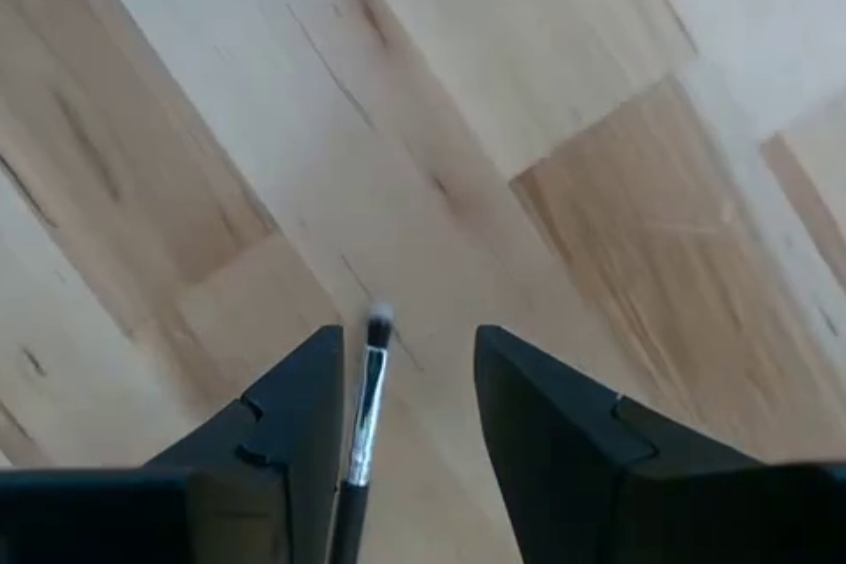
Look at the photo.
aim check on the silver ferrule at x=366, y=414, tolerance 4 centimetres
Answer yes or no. Yes
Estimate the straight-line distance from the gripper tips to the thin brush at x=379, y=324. About 1.2 centimetres
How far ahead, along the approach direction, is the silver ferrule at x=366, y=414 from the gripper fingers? About 0.5 centimetres
